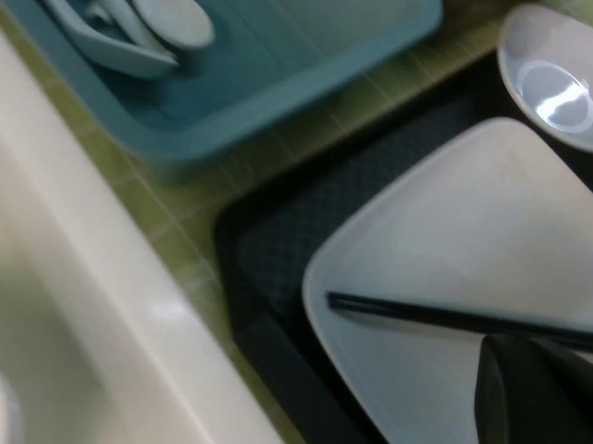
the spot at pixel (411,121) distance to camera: 40.3 cm
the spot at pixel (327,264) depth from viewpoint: 33.5 cm
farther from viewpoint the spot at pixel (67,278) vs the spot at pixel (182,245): The spot at pixel (182,245)
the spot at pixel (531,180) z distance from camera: 40.2 cm
